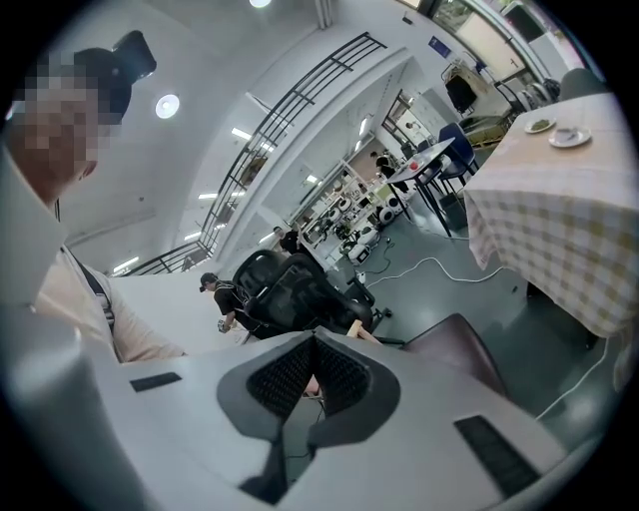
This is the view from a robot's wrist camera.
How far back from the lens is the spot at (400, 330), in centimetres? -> 100.6 cm
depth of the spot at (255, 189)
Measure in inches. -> 121.9 in
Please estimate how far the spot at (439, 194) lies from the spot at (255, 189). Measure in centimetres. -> 356.2 cm
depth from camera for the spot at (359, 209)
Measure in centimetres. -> 326.9 cm
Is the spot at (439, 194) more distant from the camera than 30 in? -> yes
